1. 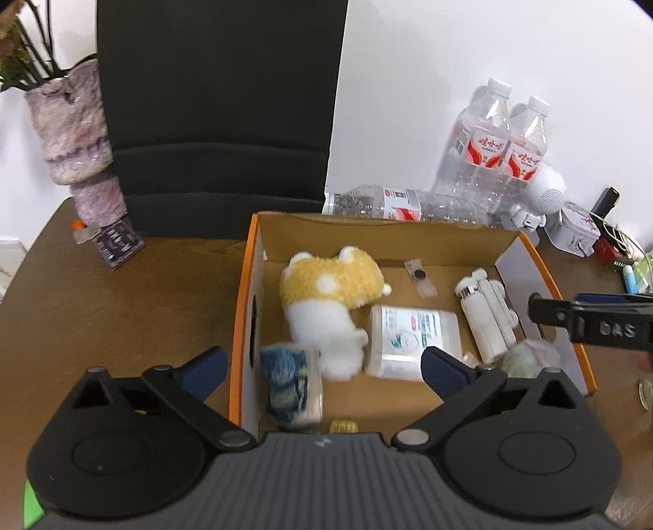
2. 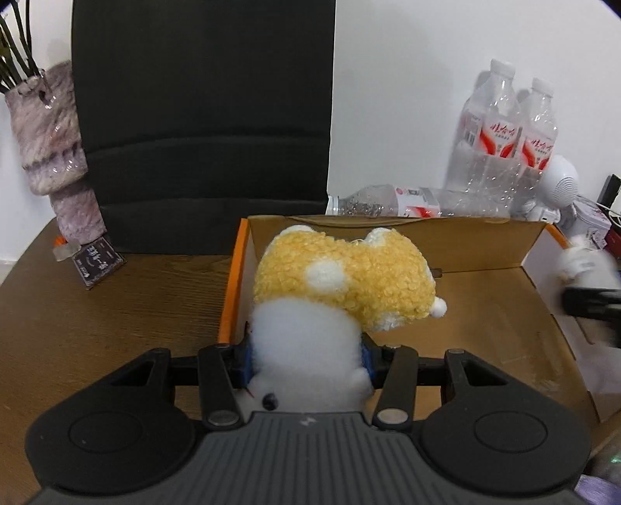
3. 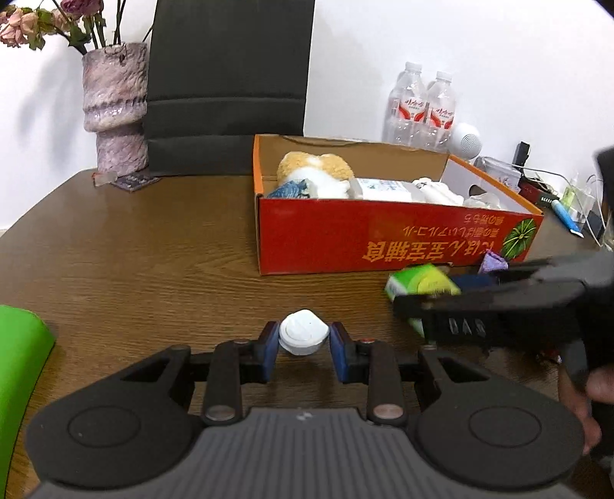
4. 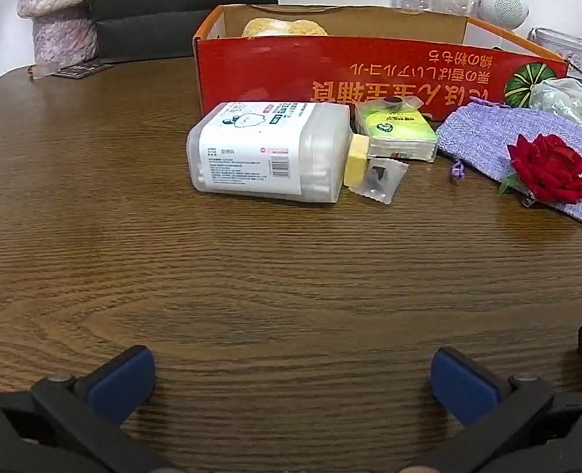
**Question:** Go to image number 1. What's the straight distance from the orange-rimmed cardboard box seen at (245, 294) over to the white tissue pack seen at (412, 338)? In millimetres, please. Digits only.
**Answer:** 145

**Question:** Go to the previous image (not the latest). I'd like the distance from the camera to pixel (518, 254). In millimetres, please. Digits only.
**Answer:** 278

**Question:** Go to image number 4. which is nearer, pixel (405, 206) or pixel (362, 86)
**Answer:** pixel (405, 206)

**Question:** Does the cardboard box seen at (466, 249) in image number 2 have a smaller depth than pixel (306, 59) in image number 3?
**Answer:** Yes

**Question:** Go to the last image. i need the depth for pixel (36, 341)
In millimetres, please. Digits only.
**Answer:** 162

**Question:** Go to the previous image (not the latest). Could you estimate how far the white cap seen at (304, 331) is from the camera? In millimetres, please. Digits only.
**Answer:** 152

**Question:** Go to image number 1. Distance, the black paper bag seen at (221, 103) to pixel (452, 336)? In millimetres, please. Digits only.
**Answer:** 305

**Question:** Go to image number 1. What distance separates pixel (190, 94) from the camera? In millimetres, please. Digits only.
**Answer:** 231

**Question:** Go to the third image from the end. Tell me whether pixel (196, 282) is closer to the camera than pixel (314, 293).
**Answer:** No

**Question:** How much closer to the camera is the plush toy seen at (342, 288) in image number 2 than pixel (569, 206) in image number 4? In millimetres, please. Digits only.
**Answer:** 109

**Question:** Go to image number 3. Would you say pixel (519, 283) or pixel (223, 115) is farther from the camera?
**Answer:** pixel (223, 115)

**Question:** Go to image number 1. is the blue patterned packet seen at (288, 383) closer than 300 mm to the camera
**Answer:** Yes

